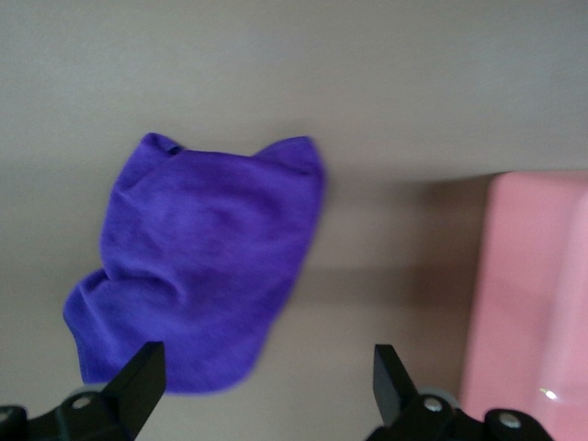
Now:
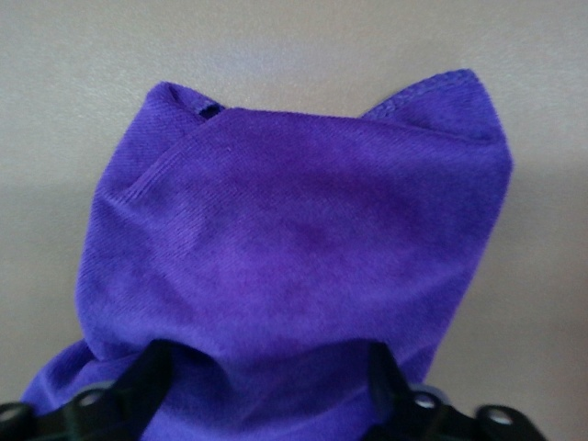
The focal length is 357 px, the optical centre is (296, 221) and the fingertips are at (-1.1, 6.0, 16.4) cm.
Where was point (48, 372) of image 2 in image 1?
[82, 284]
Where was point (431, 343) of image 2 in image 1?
[288, 275]
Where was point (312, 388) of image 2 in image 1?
[226, 298]
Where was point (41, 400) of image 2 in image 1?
[79, 299]
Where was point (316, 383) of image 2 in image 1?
[228, 294]
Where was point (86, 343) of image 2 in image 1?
[103, 269]
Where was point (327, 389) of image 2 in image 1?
[234, 297]
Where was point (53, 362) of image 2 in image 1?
[85, 279]
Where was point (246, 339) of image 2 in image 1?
[189, 267]
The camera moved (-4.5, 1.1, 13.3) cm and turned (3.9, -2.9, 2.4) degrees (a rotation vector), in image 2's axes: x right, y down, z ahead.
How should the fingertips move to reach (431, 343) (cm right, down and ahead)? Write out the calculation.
Same point in image 1: (288, 275)
Lens distortion: small
With the camera's turn undone = (288, 275) rotated by (-3.9, 2.9, -2.4) degrees = (309, 300)
Shift in x = 309 - 431 = -122 px
Pixels from centre = 309 - 296 = 13 px
Depth = (focal length · move right - pixels from centre · move ahead) / shift = (357 · (-4.5) - 13 · 13.3) / (-122) = (-1606.5 - 172.9) / (-122) = -1779.4 / (-122) = 14.6 cm
Right of the camera = (x - centre x) · depth / focal length = (431 - 296) · 14.6 / 357 = 5.5 cm
Down from the camera = (y - centre y) · depth / focal length = (343 - 221) · 14.6 / 357 = 5.0 cm
From the fingertips = (right, down, depth) - fingertips = (5.5, 5.0, 14.6) - (-1.1, 6.0, 16.4) = (6.6, -1.0, -1.8) cm
Between the fingers? no
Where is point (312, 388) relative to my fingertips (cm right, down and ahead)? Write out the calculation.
Same point in image 1: (226, 298)
Lens distortion: small
With the camera's turn undone = (226, 298) rotated by (-3.9, 2.9, -2.4) degrees = (247, 326)
Shift in x = 247 - 312 = -65 px
Pixels from centre = 247 - 296 = -49 px
Depth = (focal length · move right - pixels from centre · move ahead) / shift = (357 · (-4.5) - (-49) · 13.3) / (-65) = (-1606.5 - (-651.7)) / (-65) = -954.8 / (-65) = 14.7 cm
Right of the camera = (x - centre x) · depth / focal length = (312 - 296) · 14.7 / 357 = 0.7 cm
Down from the camera = (y - centre y) · depth / focal length = (388 - 221) · 14.7 / 357 = 6.9 cm
From the fingertips = (right, down, depth) - fingertips = (0.7, 6.9, 14.7) - (-1.1, 6.0, 16.4) = (1.8, 0.9, -1.7) cm
Between the fingers? yes
